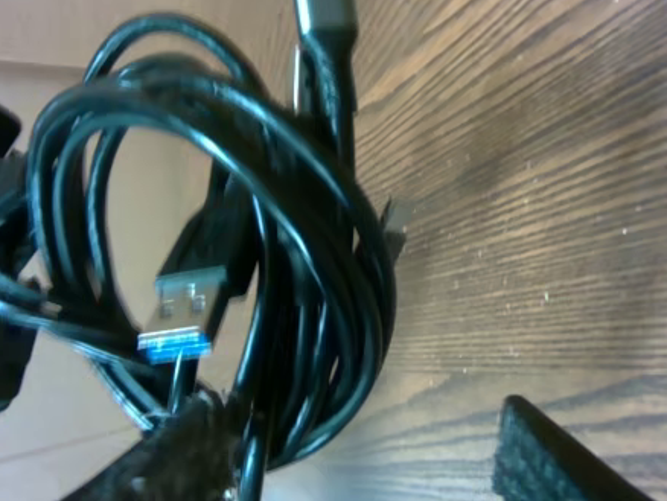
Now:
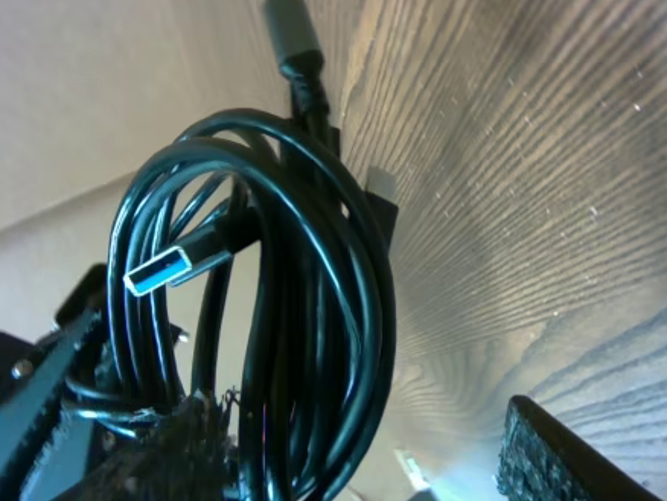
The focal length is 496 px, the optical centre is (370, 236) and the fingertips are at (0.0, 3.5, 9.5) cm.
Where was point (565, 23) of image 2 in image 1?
[599, 143]
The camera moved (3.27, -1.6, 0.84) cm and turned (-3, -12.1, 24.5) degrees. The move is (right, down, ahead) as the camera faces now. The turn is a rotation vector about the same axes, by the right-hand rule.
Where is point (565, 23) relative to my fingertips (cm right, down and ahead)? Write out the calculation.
In image 1: (599, 143)
Lens distortion: small
Without the rotation = (599, 143) rotated by (3, 12.1, -24.5) degrees = (667, -20)
Disparity in x = 667 - 565 = 102 px
Pixels from centre = 667 - 370 = 297 px
Depth = (focal length * move right - pixels from centre * move ahead) / disparity = (496 * 3.27 - 297 * 0.84) / 102 = (1621.92 - 249.48) / 102 = 1372.44 / 102 = 13.5 cm
Right of the camera = (x - centre x) * depth / focal length = (565 - 370) * 13.5 / 496 = 5.3 cm
Down from the camera = (y - centre y) * depth / focal length = (23 - 236) * 13.5 / 496 = -5.8 cm
Offset = (right, down, depth) - fingertips = (5.3, -5.8, 13.5) - (0.0, 3.5, 9.5) = (5.3, -9.3, 4.0) cm
Would closing now pinch that exact spot? no
